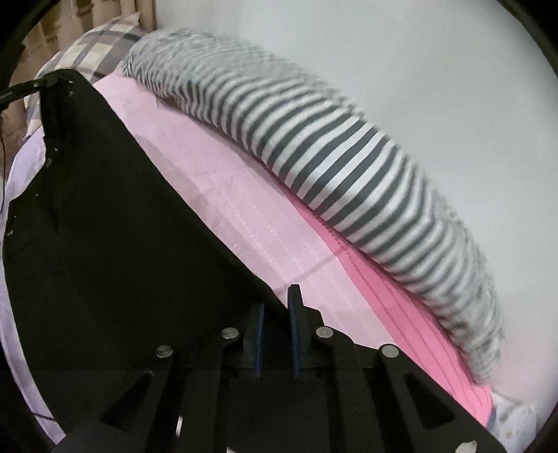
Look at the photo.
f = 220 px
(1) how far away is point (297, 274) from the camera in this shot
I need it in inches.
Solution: Around 8.2 in.
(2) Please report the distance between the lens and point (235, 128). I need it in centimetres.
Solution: Looks like 20.2 cm.
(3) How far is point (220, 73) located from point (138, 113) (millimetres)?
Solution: Best guess: 187 mm.
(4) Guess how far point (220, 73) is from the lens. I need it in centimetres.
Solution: I'd estimate 18.6 cm.
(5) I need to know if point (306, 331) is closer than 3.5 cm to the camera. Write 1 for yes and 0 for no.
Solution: 0
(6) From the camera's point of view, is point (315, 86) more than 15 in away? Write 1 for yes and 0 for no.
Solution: 0
